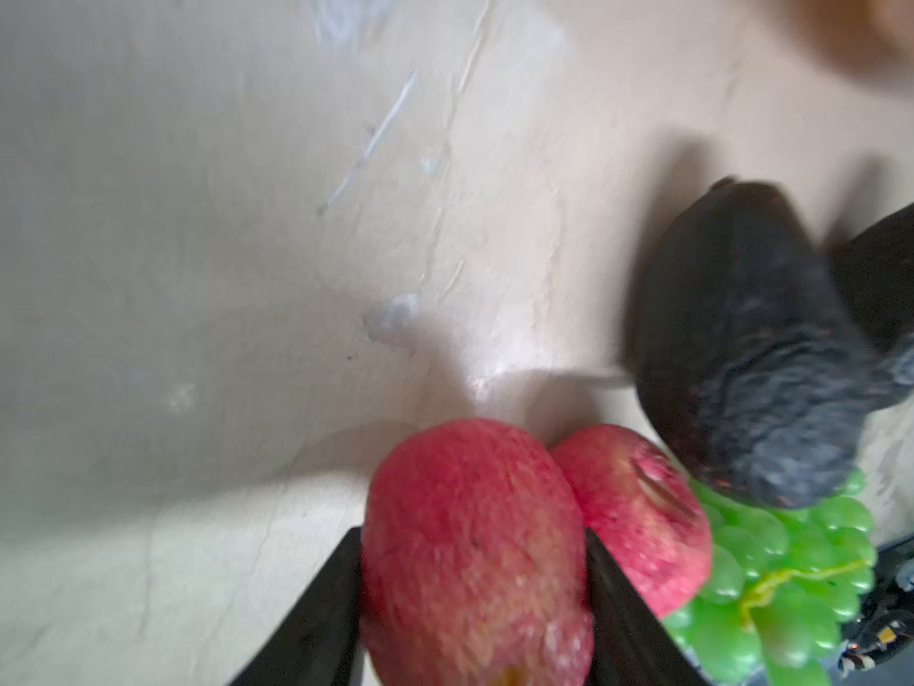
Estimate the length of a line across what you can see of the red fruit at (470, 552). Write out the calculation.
True span ≈ 4.5 cm
Edges: (362, 552), (584, 552)
Apparent span = 584 - 362 = 222 px
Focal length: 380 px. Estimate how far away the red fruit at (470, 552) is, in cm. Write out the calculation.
Distance from the camera = focal length · true span / apparent span = 380 · 4.5 / 222 = 7.7 cm
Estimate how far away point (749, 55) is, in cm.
12.8
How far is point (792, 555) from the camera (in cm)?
15.7
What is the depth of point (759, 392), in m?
0.098
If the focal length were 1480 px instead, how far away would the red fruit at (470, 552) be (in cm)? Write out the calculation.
Distance from the camera = focal length · true span / apparent span = 1480 · 4.5 / 222 = 30.0 cm
